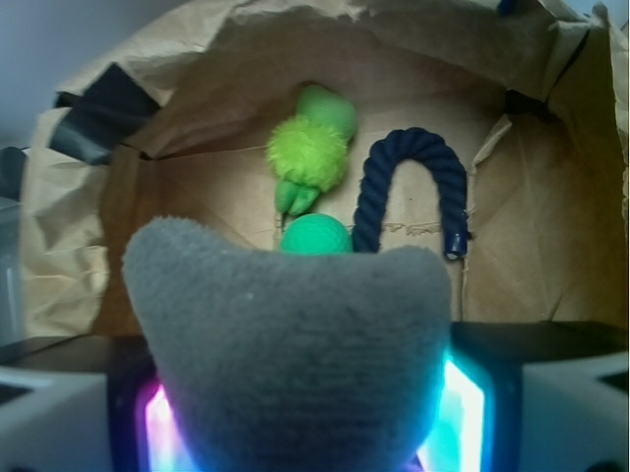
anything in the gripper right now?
Yes, a grey fuzzy, plush-looking item is between the fingers.

Does the gap between the lens and the lime fuzzy toy seen at (306,152) exceed 5 inches?
yep

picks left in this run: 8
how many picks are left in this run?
There are 8 picks left in this run.

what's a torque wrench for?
It tightens a fastener to a set torque.

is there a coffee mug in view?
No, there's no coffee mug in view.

Let me know the depth of the spot at pixel (208,66). Roughly is fine. Don't use digits.
six inches

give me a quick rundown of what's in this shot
A wrist-camera view into a brown paper-lined container with a lime fuzzy toy, a green ball and a dark blue rope-like piece, with a grey plush item close up between the gripper fingers.

